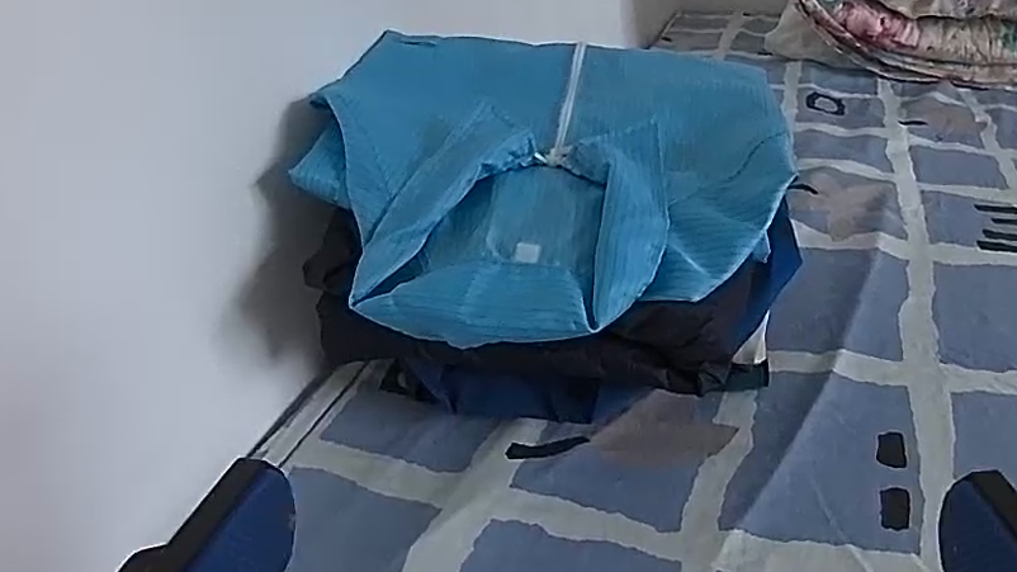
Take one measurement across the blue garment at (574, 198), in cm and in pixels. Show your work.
True size ≈ 31.7 cm
Edges: (291, 180), (773, 212)
Size in pixels = √((773 - 291)² + (212 - 180)²) = 483 px
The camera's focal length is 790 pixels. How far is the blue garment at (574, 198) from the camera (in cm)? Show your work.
Depth = focal length · true size / size in pixels = 790 · 31.7 / 483 = 51.8 cm
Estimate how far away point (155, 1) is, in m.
0.400
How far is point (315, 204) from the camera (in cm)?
58.4
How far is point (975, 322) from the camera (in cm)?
62.4
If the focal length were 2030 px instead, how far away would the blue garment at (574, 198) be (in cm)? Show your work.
Depth = focal length · true size / size in pixels = 2030 · 31.7 / 483 = 133.2 cm
